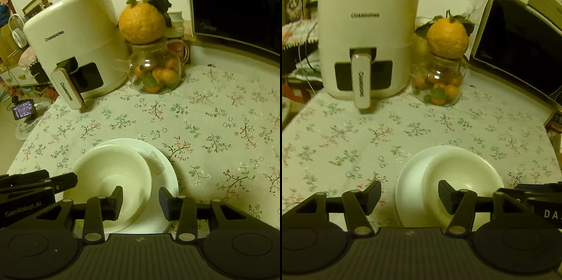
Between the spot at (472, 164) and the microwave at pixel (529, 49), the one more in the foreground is the spot at (472, 164).
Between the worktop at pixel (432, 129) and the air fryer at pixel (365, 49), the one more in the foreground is the air fryer.
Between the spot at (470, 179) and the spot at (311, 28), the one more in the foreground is the spot at (470, 179).
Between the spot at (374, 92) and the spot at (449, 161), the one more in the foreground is the spot at (449, 161).
